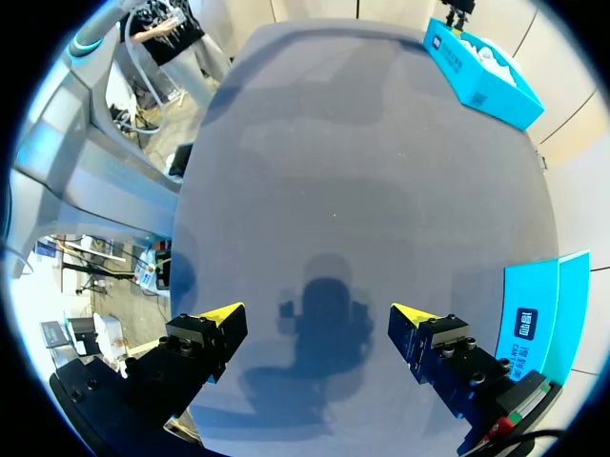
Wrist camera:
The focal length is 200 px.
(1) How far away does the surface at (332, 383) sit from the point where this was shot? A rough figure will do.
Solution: about 0.25 m
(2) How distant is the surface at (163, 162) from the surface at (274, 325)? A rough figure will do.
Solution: about 1.83 m
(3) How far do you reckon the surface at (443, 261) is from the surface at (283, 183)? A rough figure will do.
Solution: about 0.29 m
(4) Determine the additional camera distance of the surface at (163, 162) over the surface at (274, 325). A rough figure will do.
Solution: about 1.02 m
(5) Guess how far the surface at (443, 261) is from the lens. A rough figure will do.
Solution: about 0.28 m
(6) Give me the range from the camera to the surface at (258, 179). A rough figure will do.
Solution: about 0.32 m
